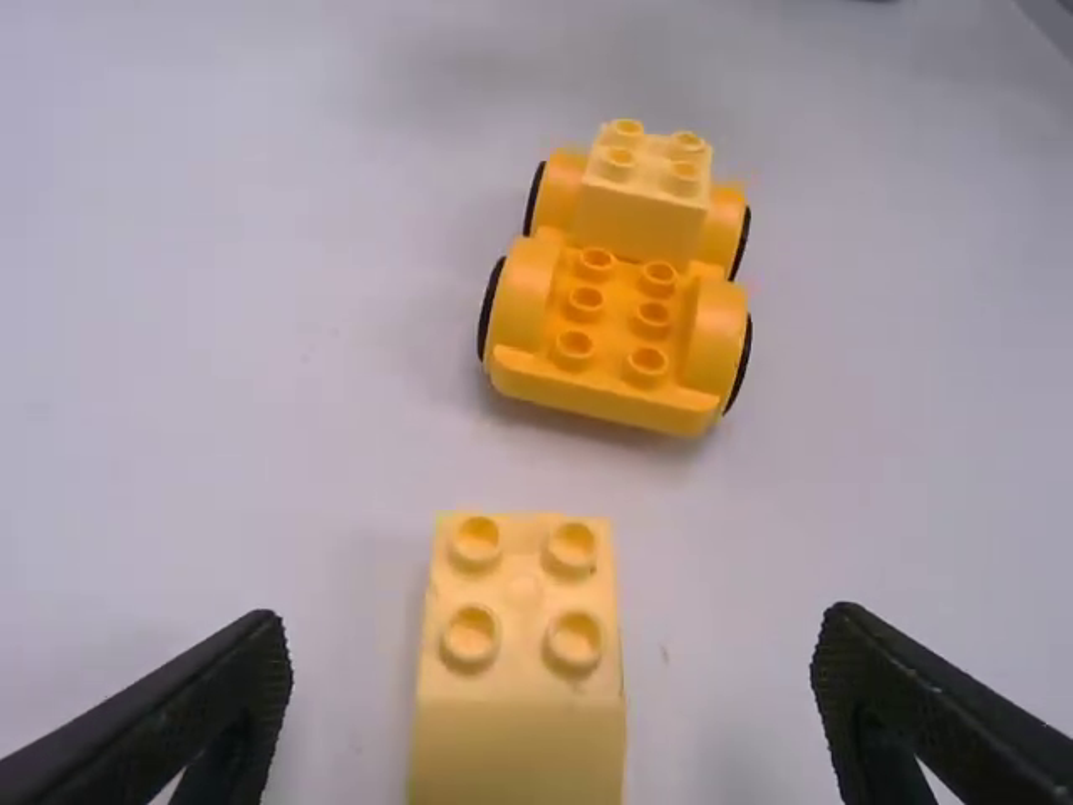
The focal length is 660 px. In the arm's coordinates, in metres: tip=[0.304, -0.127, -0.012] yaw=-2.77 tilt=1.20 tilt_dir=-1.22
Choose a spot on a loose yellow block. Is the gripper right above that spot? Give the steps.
Loose yellow block: at (517, 673)
Where the gripper would land: (550, 668)
Gap right in the picture ~ -0.004 m
Gap up in the picture ~ 0.000 m
Picture right, in the arm's axes = (cos(yaw), sin(yaw)) = (cos(-2.77), sin(-2.77)) = (-0.932, -0.363)
Picture up, in the arm's axes = (-sin(yaw), cos(yaw)) = (0.363, -0.932)
Move = gap right * picture right + gap up * picture up = -0.004 * (-0.932, -0.363) + 0.000 * (0.363, -0.932) = (0.004, 0.001) m
Target = tip + move = (0.304, -0.127) + (0.004, 0.001) = (0.308, -0.126) m
Distance to move = sqrt(0.004**2 + 0.001**2) = 0.004 m
Lined up (within 0.02 m)? 0.004 < 0.02, so yes
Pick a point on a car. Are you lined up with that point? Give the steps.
Car: at (612, 344)
Where the gripper would land: (550, 668)
Gap right in the picture ~ 0.014 m
Gap up in the picture ~ 0.075 m
Picture right, in the arm's axes = (cos(yaw), sin(yaw)) = (cos(-2.77), sin(-2.77)) = (-0.932, -0.363)
Picture up, in the arm's axes = (-sin(yaw), cos(yaw)) = (0.363, -0.932)
Move = gap right * picture right + gap up * picture up = 0.014 * (-0.932, -0.363) + 0.075 * (0.363, -0.932) = (0.014, -0.075) m
Target = tip + move = (0.304, -0.127) + (0.014, -0.075) = (0.318, -0.202) m
Distance to move = sqrt(0.014**2 + (-0.075)**2) = 0.076 m
Lined up (within 0.02 m)? 0.076 >= 0.02, so no
